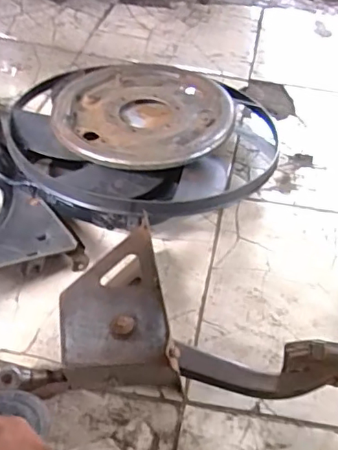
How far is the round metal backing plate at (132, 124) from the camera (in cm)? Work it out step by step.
Endpoints: (50, 117), (235, 117)
True size ≈ 32.0 cm
Size in the image = 235 − 50 = 185 px
Focal length ≈ 540 px
Depth = focal length × true size ÷ size in the image = 540 × 32.0 ÷ 185 = 93.4 cm
